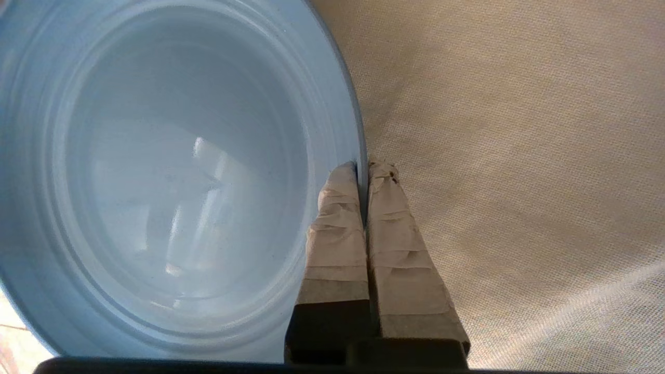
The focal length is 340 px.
Query: I'm trying to figure out if pixel (289, 139) or pixel (128, 226) is closer to the camera. Which?
Result: pixel (289, 139)
Query: how far pixel (56, 107) from pixel (284, 77)
A rough figure will do. Write numbers in words.
Result: thirteen centimetres
Query: So how far away from us is the plate @ (177, 182) in this picture? A rough figure will do. Write numbers in words.
Result: twenty centimetres
Query: Work out how far pixel (233, 232) is from the camera's viewpoint. A rough figure will do. Write numbers in words.
Result: nineteen centimetres
Query: How far does pixel (284, 77) lie from the point of view of this shot? A rough figure will do. Write numbers in words.
Result: sixteen centimetres
Query: Would pixel (207, 153) be more than 40 centimetres from the camera in this shot? Return a boolean.
Result: false
